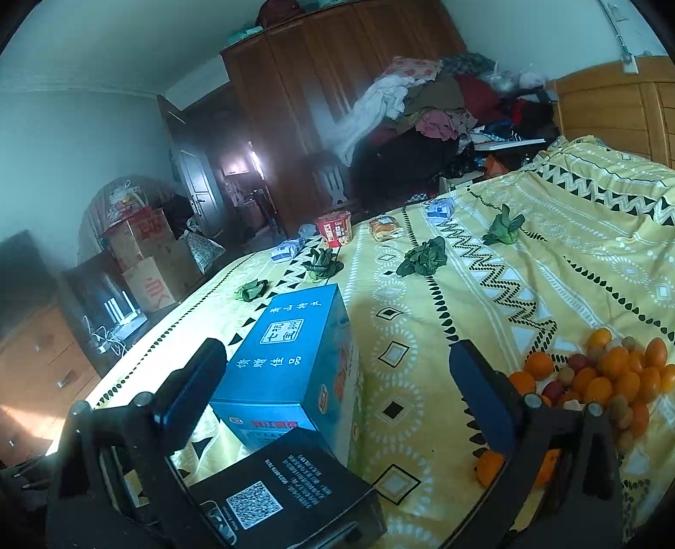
Depth of pixel (271, 55) minus depth of pixel (131, 306)?
by 34.8cm

Please report the distance between the lens and the red noodle cup at (335, 227).
Somewhere near 91.3cm.

Work out how far pixel (289, 314) is from the camera's viewpoint.
Roughly 26.2cm.

Please identify which of the blue box at (294, 363) and pixel (226, 220) is nearest the camera.
The blue box at (294, 363) is closest.

Is the camera closer to pixel (196, 454) than to pixel (197, 278)?
yes

